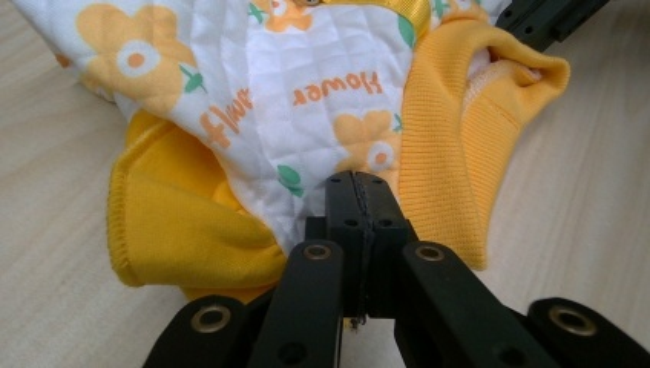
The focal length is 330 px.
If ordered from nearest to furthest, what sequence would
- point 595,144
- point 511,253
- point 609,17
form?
point 511,253
point 595,144
point 609,17

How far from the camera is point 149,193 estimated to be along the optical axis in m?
0.077

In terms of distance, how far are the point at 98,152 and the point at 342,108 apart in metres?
0.089

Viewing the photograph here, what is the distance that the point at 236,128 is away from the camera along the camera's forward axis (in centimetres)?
8.7

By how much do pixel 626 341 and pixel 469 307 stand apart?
0.024 metres

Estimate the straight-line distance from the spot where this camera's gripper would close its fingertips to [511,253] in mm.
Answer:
63

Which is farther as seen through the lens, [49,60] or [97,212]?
[49,60]

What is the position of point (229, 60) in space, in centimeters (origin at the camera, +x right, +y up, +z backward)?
(-2.7, 3.5, -9.4)

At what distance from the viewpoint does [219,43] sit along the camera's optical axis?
0.308ft

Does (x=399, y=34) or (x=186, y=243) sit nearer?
(x=186, y=243)

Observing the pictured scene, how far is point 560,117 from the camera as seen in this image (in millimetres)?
159

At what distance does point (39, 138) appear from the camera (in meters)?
0.116

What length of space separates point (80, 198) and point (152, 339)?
2.08 inches

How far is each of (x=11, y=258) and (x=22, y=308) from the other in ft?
0.053

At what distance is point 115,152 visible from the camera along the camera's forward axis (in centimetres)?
11.9

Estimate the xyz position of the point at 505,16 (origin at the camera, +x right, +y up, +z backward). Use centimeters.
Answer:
(8.3, 7.8, -15.2)

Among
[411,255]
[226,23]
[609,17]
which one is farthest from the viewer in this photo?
[609,17]

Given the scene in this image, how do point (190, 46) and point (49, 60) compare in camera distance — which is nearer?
point (190, 46)

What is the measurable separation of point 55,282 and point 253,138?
0.074m

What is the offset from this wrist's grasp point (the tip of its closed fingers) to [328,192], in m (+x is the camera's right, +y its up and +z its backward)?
(-0.009, 0.005, 0.024)

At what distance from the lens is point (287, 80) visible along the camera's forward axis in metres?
0.096

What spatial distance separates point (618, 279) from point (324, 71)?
13.6 centimetres

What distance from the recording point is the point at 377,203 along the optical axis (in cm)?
8.5

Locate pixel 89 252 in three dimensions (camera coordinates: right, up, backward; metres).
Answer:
(-0.074, -0.021, -0.103)

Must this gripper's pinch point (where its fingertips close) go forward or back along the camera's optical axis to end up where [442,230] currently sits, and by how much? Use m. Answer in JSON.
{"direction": "back", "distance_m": 0.019}

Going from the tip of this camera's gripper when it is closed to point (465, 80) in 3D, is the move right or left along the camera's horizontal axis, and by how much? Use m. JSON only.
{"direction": "right", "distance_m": 0.038}

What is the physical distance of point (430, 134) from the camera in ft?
0.329
